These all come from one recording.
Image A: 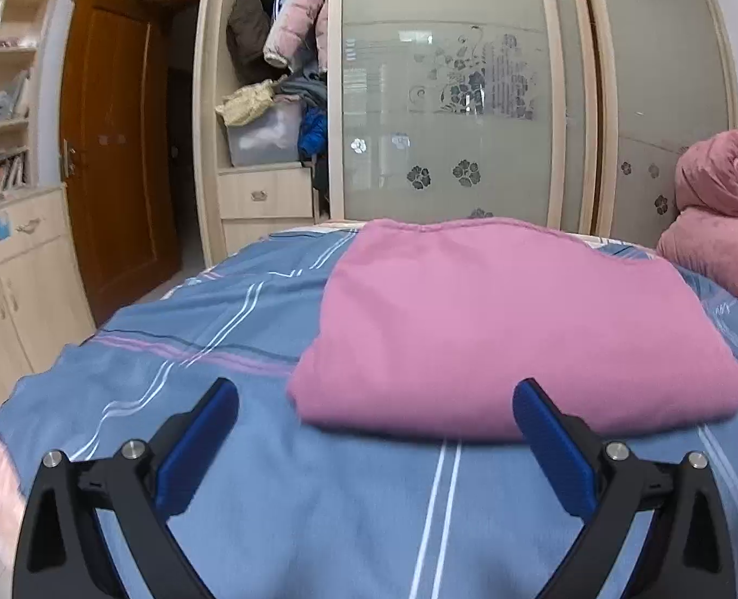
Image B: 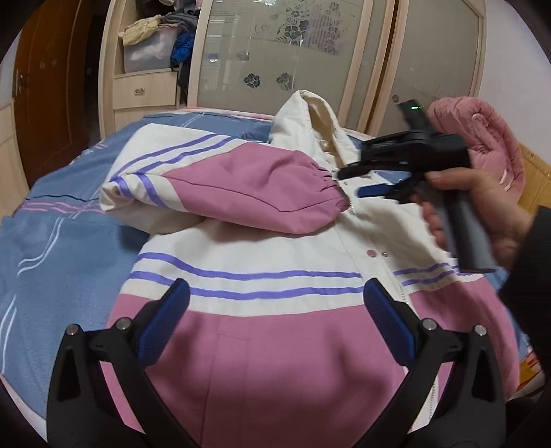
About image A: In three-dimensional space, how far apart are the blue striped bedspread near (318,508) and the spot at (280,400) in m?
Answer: 0.107 m.
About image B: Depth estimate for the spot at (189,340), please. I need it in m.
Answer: 0.121 m.
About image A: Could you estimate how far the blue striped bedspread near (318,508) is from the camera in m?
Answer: 0.196 m.
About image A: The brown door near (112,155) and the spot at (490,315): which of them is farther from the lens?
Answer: The brown door near (112,155).
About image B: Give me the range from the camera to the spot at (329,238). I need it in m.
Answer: 0.269 m.
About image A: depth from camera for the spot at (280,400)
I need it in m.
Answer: 0.278 m.
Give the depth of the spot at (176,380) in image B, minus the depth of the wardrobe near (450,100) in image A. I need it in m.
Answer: -0.845 m.
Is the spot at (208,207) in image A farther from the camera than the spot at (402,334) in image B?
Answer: Yes.
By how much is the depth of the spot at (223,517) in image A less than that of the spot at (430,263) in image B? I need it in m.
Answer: 0.074 m.
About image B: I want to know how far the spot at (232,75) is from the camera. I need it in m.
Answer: 0.827 m.
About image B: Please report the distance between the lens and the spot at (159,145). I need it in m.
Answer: 0.202 m.
